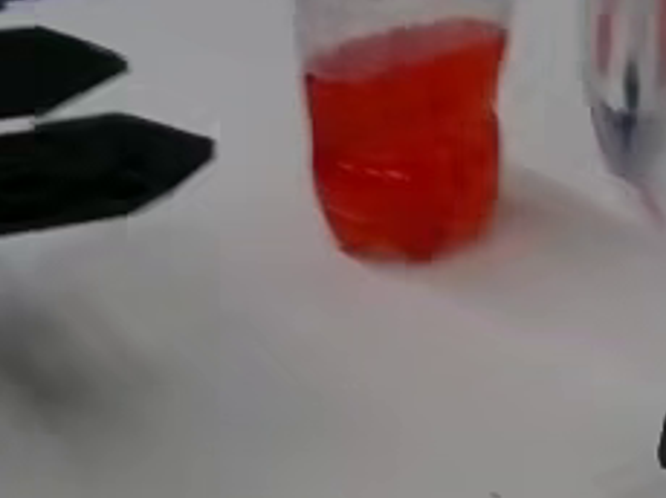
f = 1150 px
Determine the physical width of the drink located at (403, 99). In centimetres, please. 6.0 centimeters
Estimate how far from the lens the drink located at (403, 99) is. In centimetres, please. 34.8 centimeters
